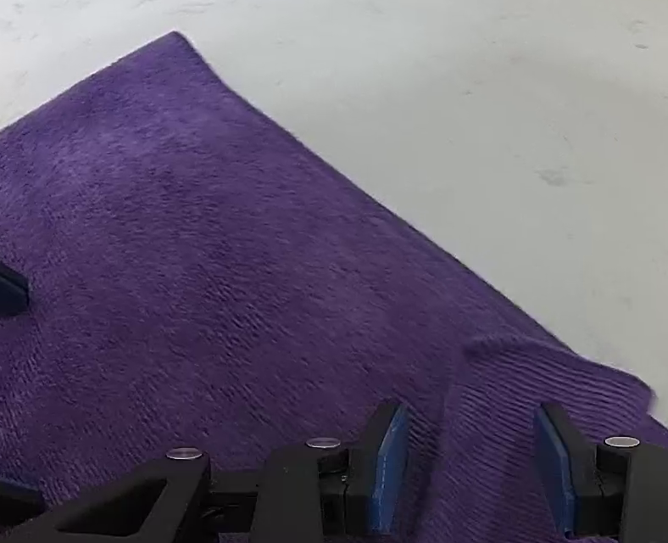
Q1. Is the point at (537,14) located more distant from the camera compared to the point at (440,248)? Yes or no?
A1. yes

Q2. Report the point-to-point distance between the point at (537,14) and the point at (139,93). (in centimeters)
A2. 22.3 cm

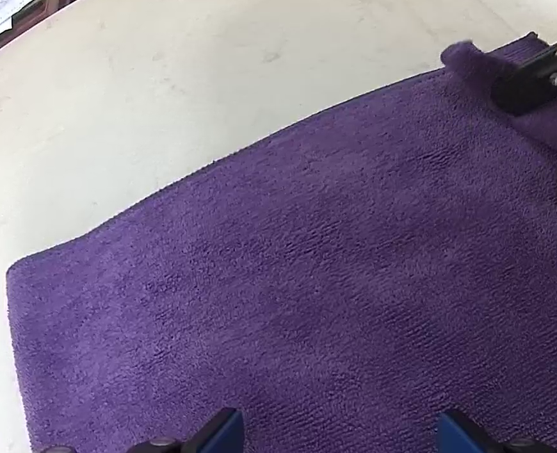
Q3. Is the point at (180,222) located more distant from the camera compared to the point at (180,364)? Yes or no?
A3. yes

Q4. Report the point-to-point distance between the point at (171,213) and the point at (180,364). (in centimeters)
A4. 6.7 cm

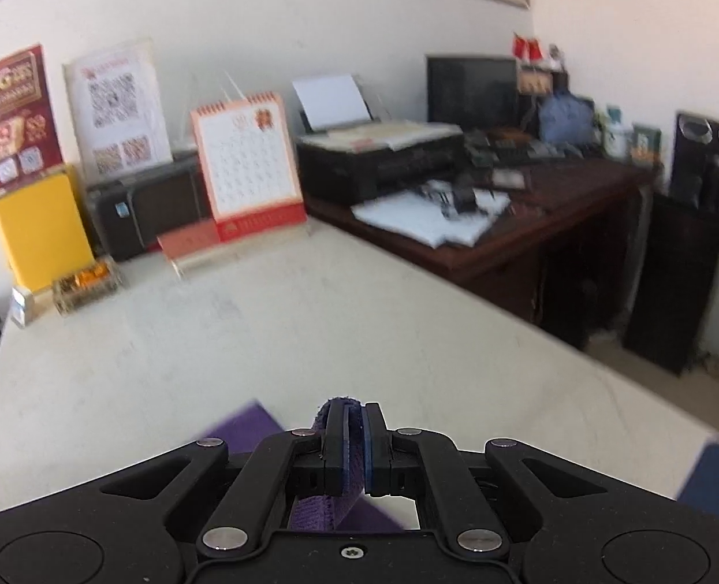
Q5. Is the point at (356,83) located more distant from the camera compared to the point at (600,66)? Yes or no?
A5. no

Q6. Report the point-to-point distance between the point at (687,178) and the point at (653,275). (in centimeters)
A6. 40.4 cm

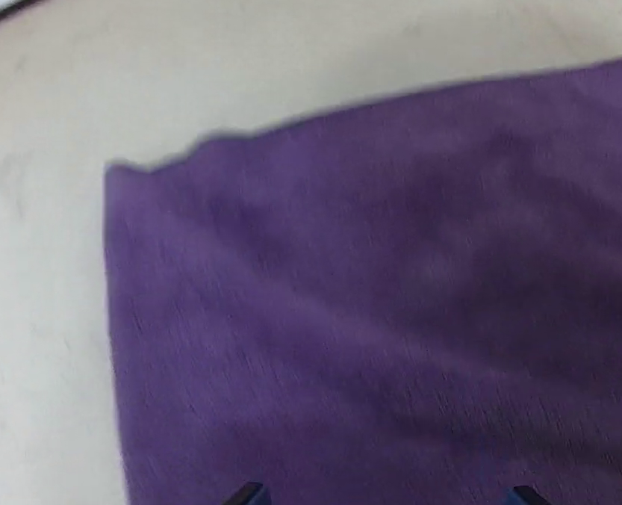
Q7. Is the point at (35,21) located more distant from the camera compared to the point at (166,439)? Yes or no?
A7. yes

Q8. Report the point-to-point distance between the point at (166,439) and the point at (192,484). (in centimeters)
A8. 2.1 cm

